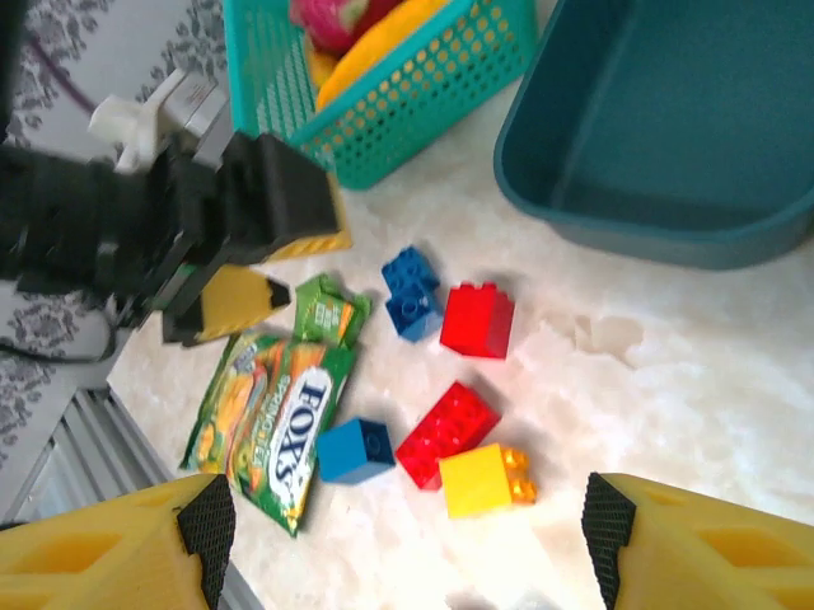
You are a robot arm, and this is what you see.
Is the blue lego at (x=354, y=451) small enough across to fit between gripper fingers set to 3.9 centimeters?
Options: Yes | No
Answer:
No
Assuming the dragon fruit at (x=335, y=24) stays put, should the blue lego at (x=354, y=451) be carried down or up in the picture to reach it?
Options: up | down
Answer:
up
